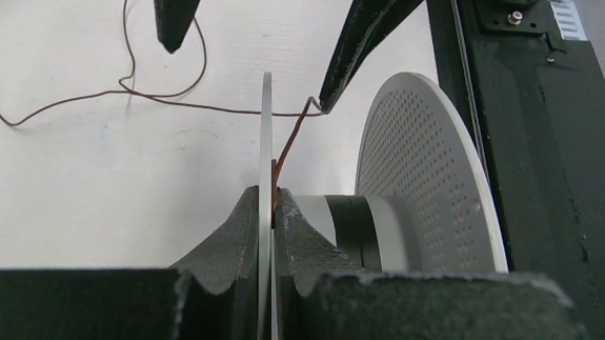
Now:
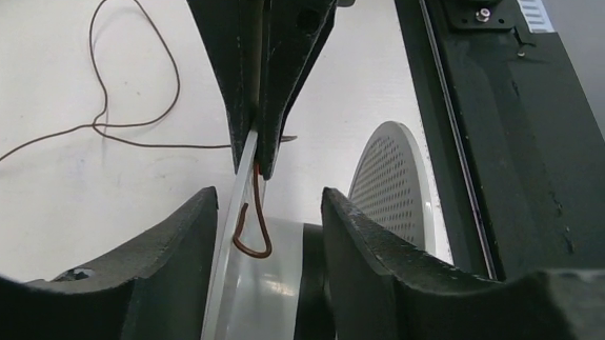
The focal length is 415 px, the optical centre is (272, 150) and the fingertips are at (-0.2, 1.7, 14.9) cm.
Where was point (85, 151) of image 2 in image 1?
[110, 116]
